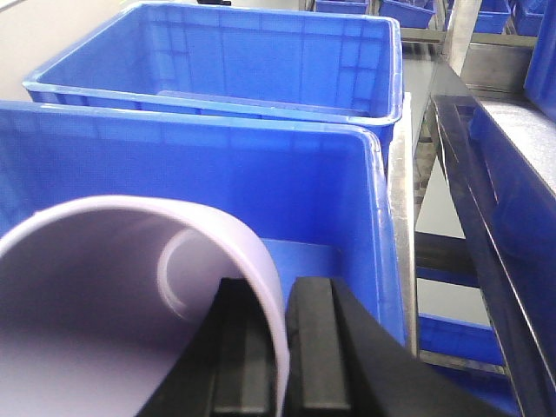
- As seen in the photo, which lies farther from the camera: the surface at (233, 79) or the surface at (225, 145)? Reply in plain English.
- Seen from the camera, of the surface at (233, 79) and the surface at (225, 145) the further one is the surface at (233, 79).
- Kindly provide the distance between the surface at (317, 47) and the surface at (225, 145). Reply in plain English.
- The actual distance between the surface at (317, 47) and the surface at (225, 145) is close to 0.342 m.
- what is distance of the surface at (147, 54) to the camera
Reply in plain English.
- The camera depth at the surface at (147, 54) is 0.730 m.
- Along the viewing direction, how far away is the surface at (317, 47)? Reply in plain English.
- From the viewpoint of this photo, the surface at (317, 47) is 0.691 m away.
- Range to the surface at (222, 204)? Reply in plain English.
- The camera is separated from the surface at (222, 204) by 0.481 m.
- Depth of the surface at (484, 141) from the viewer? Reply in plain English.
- The camera is separated from the surface at (484, 141) by 0.421 m.
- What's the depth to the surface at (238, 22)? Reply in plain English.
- The distance from the camera to the surface at (238, 22) is 0.692 m.
